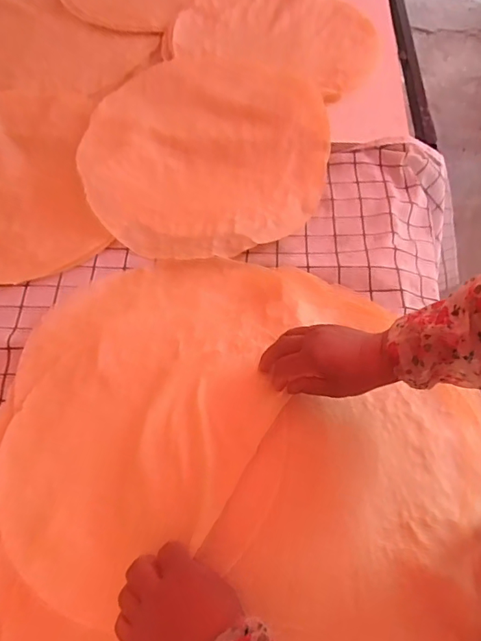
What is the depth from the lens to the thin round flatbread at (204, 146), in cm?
71.5
